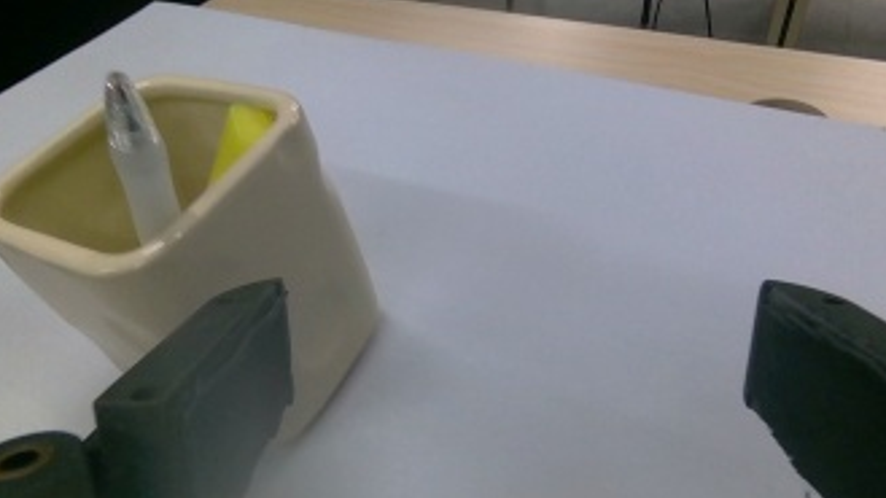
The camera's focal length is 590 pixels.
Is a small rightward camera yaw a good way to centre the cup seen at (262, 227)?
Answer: No.
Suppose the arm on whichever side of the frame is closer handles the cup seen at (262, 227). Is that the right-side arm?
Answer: No.
